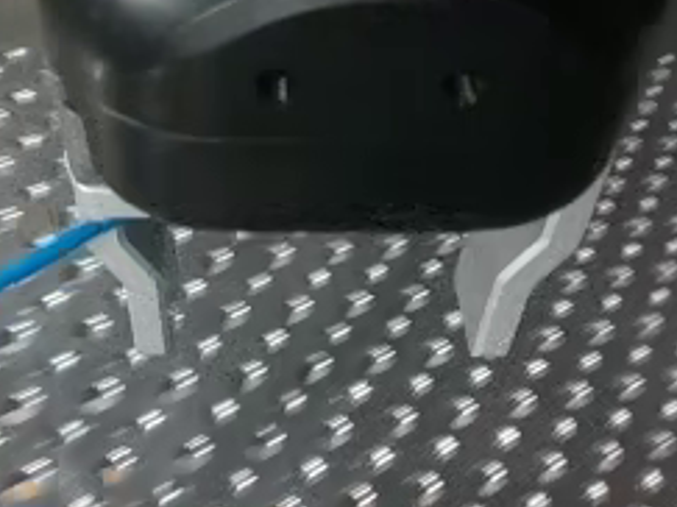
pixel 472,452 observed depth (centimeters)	23.8
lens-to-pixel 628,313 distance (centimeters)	29.2
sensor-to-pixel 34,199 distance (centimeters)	24.6
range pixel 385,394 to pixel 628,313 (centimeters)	9.8
